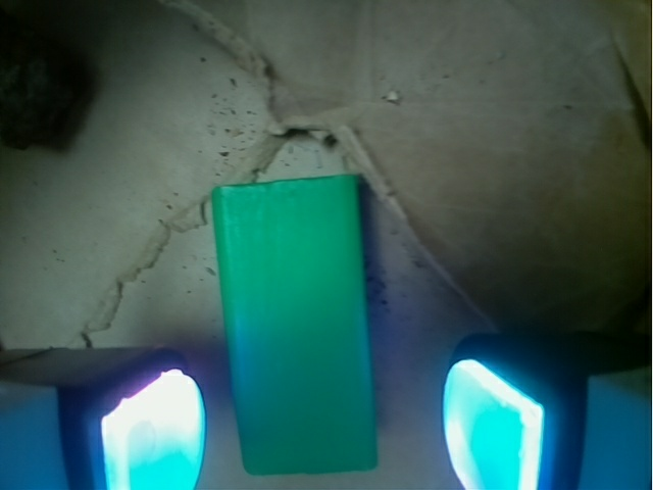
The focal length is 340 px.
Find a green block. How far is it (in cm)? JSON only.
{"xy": [287, 234], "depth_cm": 6.6}
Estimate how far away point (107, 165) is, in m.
0.082
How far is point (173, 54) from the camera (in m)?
0.079
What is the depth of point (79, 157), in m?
0.083
